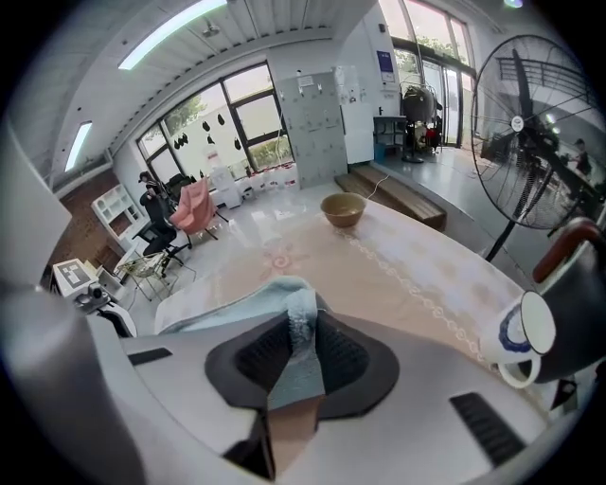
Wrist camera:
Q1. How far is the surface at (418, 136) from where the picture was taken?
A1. The estimated depth of the surface at (418, 136) from the camera is 2.11 metres.

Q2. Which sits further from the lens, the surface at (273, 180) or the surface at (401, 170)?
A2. Of the surface at (401, 170) and the surface at (273, 180), the more distant from the viewpoint is the surface at (273, 180).

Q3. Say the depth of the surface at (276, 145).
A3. Measured from the camera, the surface at (276, 145) is 2.67 metres away.

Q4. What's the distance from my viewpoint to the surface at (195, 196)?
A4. The surface at (195, 196) has a depth from the camera of 1.95 metres.

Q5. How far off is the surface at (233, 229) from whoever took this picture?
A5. From the look of it, the surface at (233, 229) is 2.13 metres from the camera.

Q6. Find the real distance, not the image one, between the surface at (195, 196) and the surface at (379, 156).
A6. Measured point to point, the surface at (195, 196) and the surface at (379, 156) are 3.28 metres apart.

